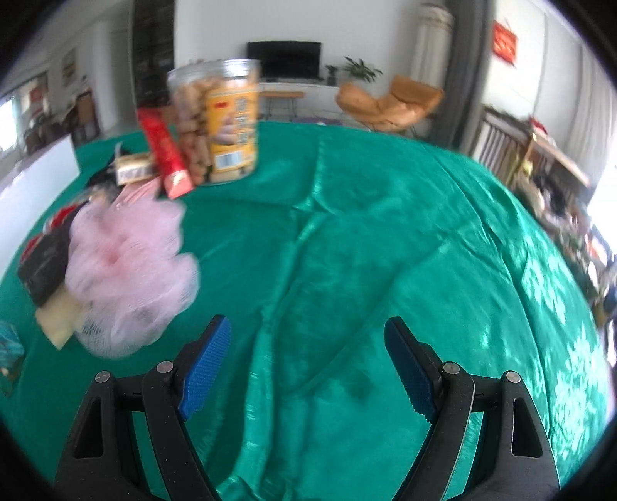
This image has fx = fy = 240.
From the viewpoint of this photo, pixel (x=425, y=81) is 1.780 meters away.
From where the picture was taken, pixel (x=318, y=214) is about 0.247 meters away.
Pixel (x=300, y=343) sits 0.150 meters from the camera.
Measured from the camera, pixel (x=345, y=135) sits behind pixel (x=397, y=306) by 0.276 meters.
